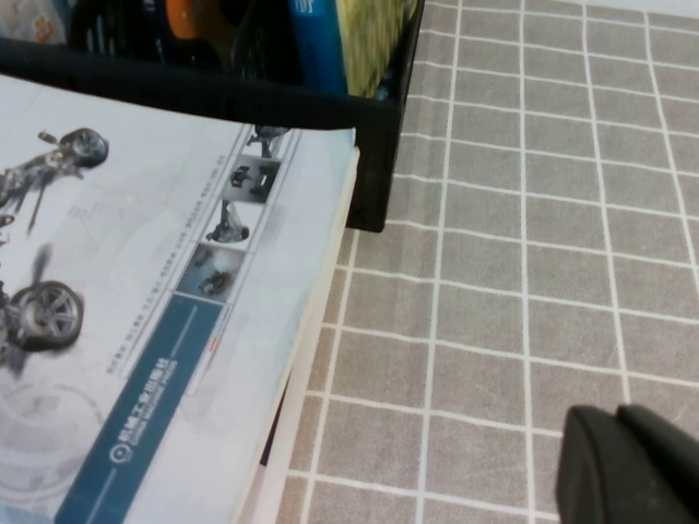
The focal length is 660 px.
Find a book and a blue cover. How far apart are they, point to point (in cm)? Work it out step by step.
Book: pixel (168, 239), depth ≈ 28.1 cm
Blue cover: pixel (317, 26), depth ≈ 35.5 cm
Offset in the image plane ≈ 13.2 cm
Depth offset = 35.5 − 28.1 = 7.4 cm
Straight-line distance = √(offset in the image plane² + depth offset²) = √(13.2² + 7.4²) = 15.1 cm
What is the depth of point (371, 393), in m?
0.327
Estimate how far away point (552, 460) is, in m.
0.314
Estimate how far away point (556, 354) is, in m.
0.349
